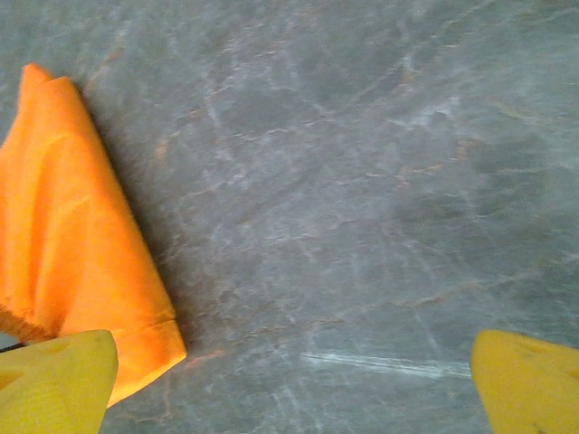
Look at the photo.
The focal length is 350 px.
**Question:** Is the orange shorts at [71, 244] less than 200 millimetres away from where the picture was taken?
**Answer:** nope

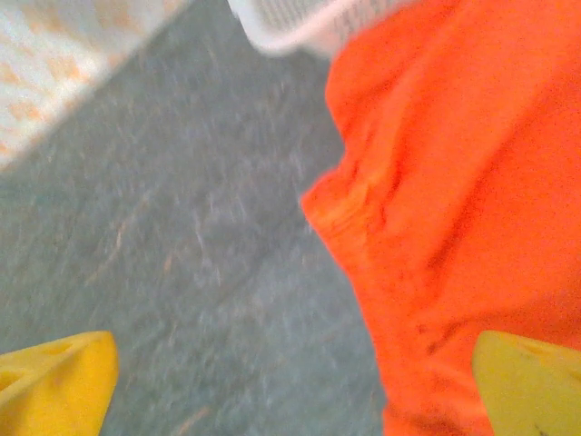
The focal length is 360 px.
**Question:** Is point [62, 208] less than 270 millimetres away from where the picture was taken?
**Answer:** nope

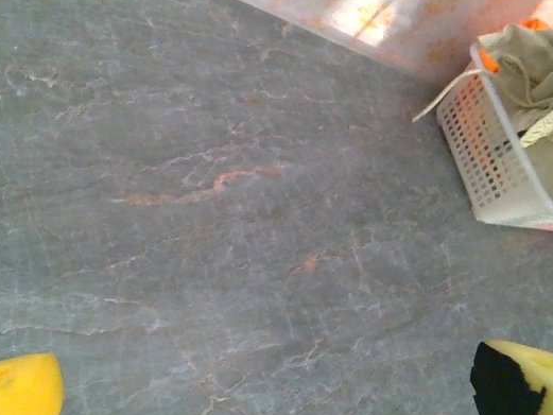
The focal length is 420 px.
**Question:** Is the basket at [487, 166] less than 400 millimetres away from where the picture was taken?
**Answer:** nope

